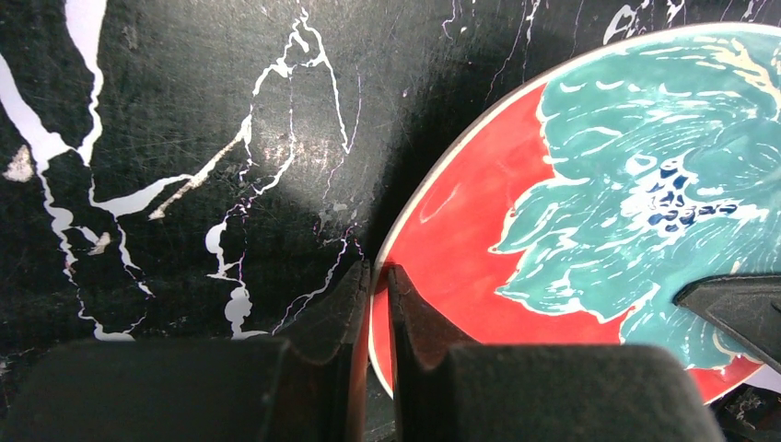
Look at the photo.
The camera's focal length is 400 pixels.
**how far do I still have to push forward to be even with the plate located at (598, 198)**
Still 31 millimeters.

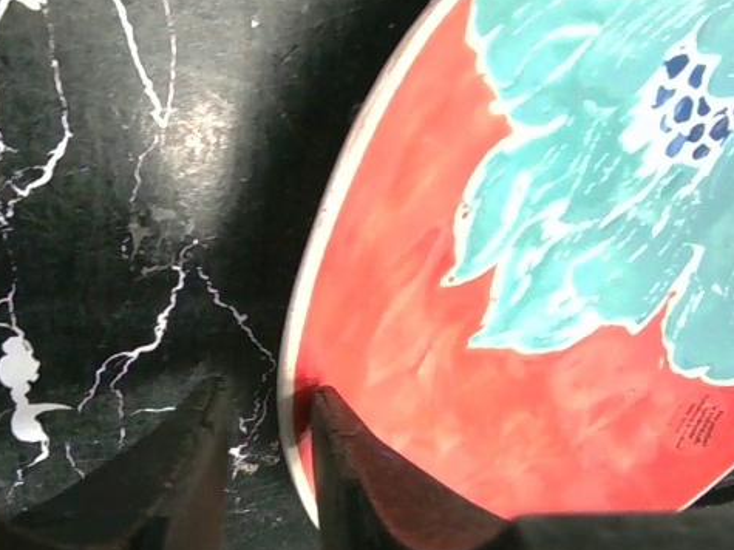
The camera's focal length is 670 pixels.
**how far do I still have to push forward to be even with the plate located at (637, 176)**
Still 58 millimeters.

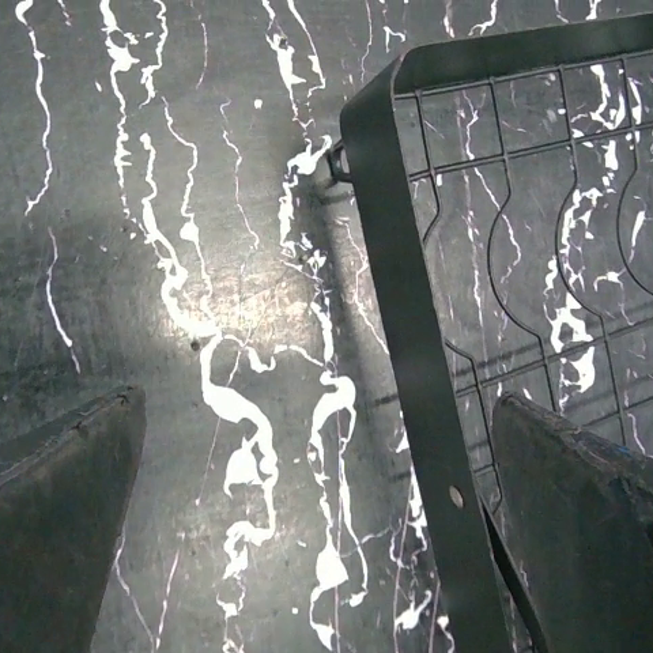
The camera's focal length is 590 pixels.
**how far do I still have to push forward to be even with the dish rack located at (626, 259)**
Still 139 millimeters.

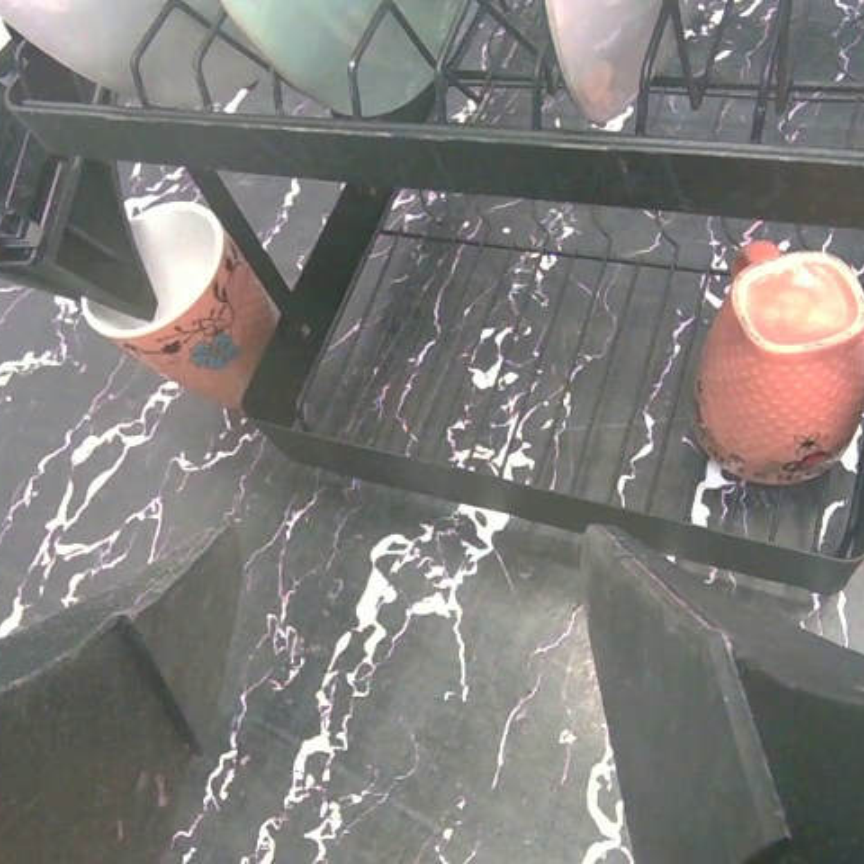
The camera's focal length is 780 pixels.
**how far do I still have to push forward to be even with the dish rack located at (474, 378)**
Still 222 millimeters.

